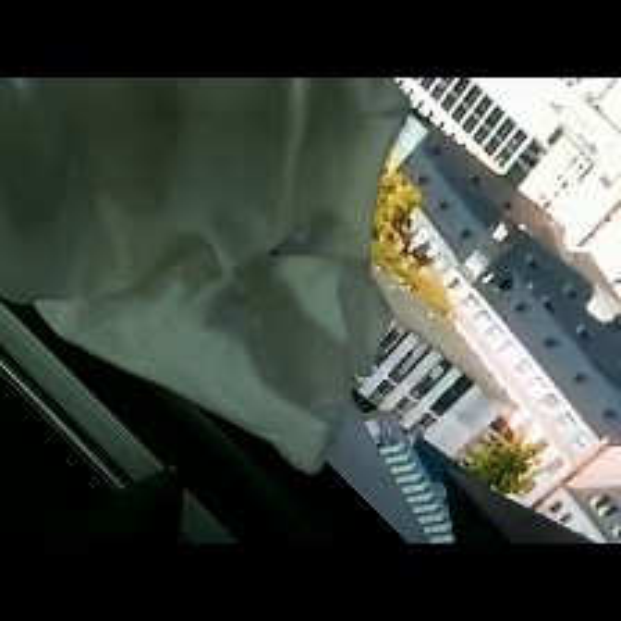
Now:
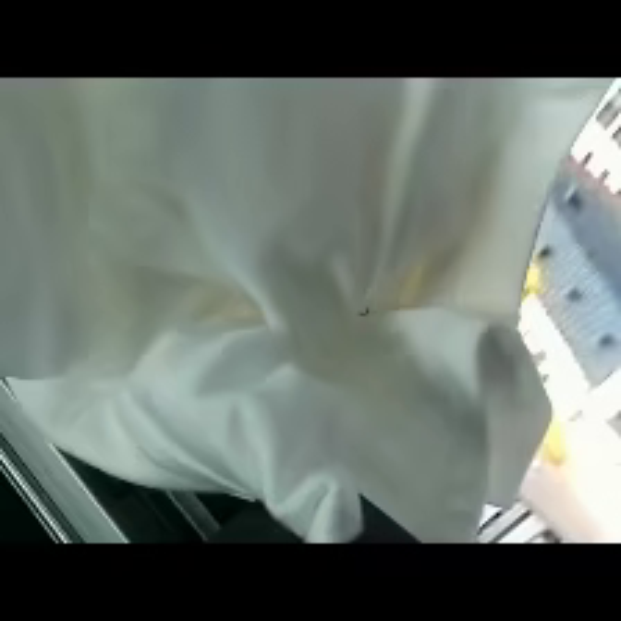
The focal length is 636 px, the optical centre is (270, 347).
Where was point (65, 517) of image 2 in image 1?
[60, 408]
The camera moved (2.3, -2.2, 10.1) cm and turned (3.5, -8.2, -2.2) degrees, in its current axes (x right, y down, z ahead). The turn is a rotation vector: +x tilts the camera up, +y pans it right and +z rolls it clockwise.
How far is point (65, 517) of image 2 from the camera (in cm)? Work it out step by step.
Match in image 1: (60, 408)
Lens distortion: small
Corrected for the turn = (60, 408) rotated by (-3.5, 8.2, 2.2) degrees = (153, 438)
Shift in x = 153 - 65 = 88 px
Pixels from centre = 153 - 270 = -117 px
Depth = (focal length * move right - pixels from centre * move ahead) / shift = (636 * 2.3 - (-117) * 10.1) / 88 = (1462.8 - (-1181.7)) / 88 = 2644.5 / 88 = 30.1 cm
